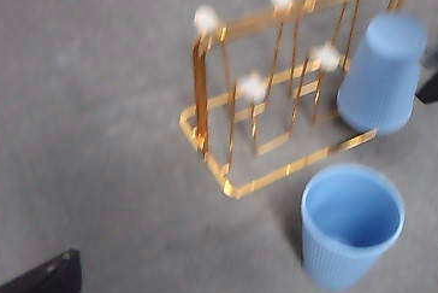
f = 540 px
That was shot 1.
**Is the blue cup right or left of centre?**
Right

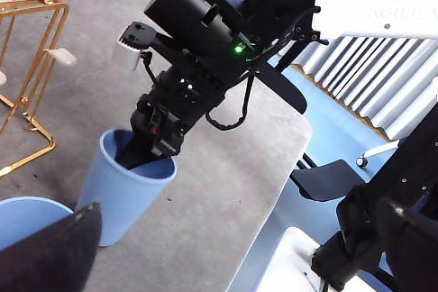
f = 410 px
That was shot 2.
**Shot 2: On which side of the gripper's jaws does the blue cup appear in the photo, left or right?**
Left

